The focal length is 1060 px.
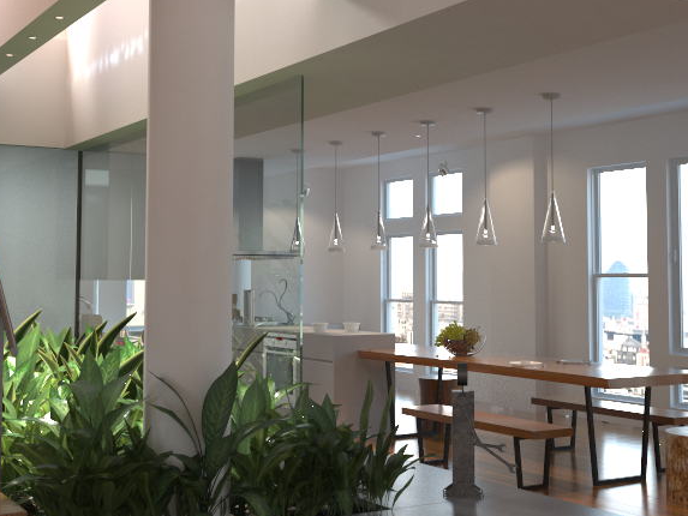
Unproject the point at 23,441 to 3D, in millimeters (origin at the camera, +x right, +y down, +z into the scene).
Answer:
(-1305, 744, 4415)

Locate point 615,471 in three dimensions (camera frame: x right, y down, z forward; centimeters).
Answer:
(183, 144, 722)

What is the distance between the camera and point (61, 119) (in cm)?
799

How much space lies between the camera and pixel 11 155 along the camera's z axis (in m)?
7.89

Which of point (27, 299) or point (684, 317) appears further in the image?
point (684, 317)

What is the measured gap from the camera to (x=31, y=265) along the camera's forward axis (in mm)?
7953

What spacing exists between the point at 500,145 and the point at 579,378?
469cm

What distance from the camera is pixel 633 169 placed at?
956cm

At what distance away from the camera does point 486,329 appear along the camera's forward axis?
1121 cm

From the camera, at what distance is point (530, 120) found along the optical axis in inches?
324

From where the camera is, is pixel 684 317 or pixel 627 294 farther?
pixel 627 294

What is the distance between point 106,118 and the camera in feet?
23.4

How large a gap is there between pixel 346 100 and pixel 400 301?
714cm

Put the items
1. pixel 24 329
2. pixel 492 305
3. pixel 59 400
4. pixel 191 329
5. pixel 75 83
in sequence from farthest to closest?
1. pixel 492 305
2. pixel 75 83
3. pixel 24 329
4. pixel 59 400
5. pixel 191 329

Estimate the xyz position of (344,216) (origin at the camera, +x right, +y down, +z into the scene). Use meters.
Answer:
(0.00, -0.54, 13.82)

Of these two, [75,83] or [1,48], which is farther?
[75,83]

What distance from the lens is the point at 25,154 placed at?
313 inches

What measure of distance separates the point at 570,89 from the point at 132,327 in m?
3.26

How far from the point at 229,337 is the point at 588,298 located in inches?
253

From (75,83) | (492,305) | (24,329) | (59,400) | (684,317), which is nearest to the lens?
(59,400)

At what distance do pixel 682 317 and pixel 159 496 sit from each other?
636 cm

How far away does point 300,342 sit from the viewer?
5.03 m

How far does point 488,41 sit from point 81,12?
95.5 inches
